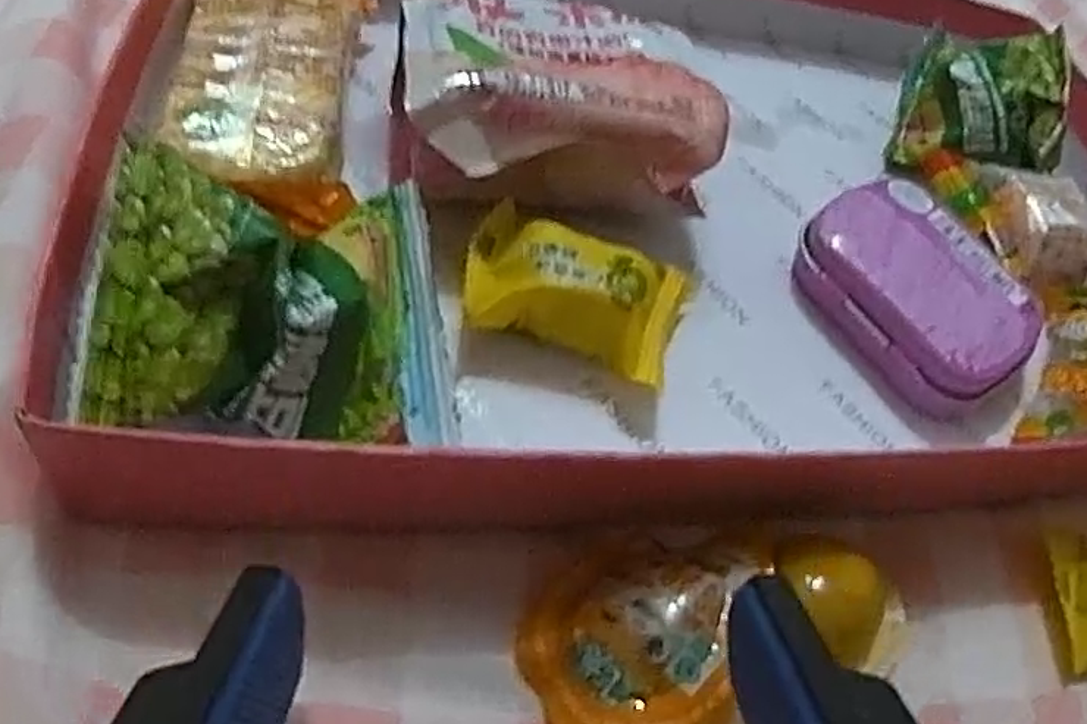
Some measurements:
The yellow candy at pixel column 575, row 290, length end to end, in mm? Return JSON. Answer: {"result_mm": 43}
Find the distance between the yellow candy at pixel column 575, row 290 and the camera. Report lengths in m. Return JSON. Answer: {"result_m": 0.167}
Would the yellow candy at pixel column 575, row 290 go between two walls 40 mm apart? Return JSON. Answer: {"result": true}
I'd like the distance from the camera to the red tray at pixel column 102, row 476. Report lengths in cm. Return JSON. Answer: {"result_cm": 12.8}
